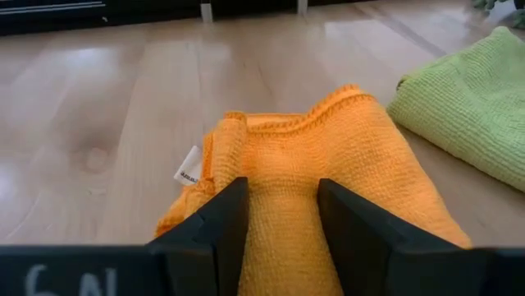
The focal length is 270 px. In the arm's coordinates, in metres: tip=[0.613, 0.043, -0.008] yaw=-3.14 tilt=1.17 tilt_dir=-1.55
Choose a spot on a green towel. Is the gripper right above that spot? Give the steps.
Green towel: pixel (458, 104)
Where the gripper would land: (288, 194)
Error right in the picture: about 0.094 m
Error up in the picture: about 0.052 m
Picture right, in the arm's axes = (cos(yaw), sin(yaw)) = (cos(-3.14), sin(-3.14)) = (-1.000, -0.002)
Picture up, in the arm's axes = (-sin(yaw), cos(yaw)) = (0.002, -1.000)
Move = error right * picture right + error up * picture up = 0.094 * (-1.000, -0.002) + 0.052 * (0.002, -1.000) = (-0.094, -0.052) m
Target = tip + move = (0.613, 0.043) + (-0.094, -0.052) = (0.519, -0.009) m
Distance to move = sqrt((-0.094)^2 + (-0.052)^2) = 0.107 m
Lined up (within 0.02 m)? 0.107 >= 0.02, so no
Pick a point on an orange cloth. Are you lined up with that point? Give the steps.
Orange cloth: pixel (340, 143)
Where the gripper would land: (288, 194)
Error right in the picture: about 0.023 m
Error up in the picture: about 0.018 m
Picture right, in the arm's axes = (cos(yaw), sin(yaw)) = (cos(-3.14), sin(-3.14)) = (-1.000, -0.002)
Picture up, in the arm's axes = (-sin(yaw), cos(yaw)) = (0.002, -1.000)
Move = error right * picture right + error up * picture up = 0.023 * (-1.000, -0.002) + 0.018 * (0.002, -1.000) = (-0.023, -0.018) m
Target = tip + move = (0.613, 0.043) + (-0.023, -0.018) = (0.590, 0.025) m
Distance to move = sqrt((-0.023)^2 + (-0.018)^2) = 0.029 m
Lined up (within 0.02 m)? 0.029 >= 0.02, so no
